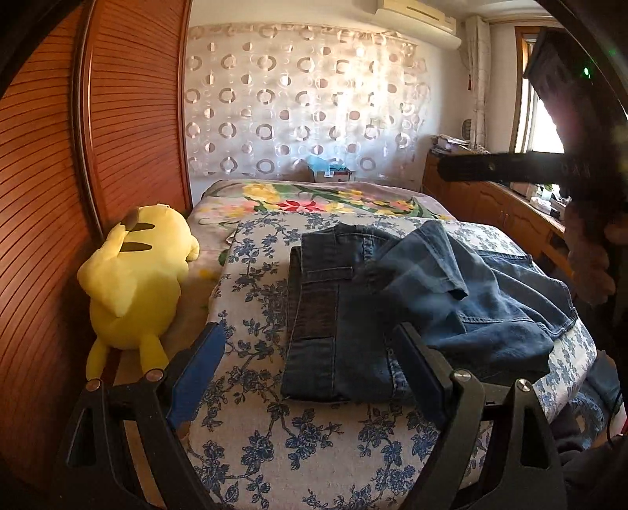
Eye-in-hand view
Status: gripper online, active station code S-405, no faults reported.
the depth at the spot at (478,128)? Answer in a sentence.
The spot at (478,128) sits about 58 inches away.
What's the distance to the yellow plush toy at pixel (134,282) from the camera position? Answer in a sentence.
Its depth is about 15 inches.
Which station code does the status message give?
Station code S-405
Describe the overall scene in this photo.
This is a bedroom where denim clothing lies on a flower-patterned cloth in front of the gripper. A plush toy sits beside a wooden panel on the left, and a wooden cabinet with items on top runs along the right. A patterned curtain hangs on the far side, with an air conditioner mounted high up near it.
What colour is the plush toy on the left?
The plush toy is yellow.
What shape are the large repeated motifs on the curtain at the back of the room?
Circles
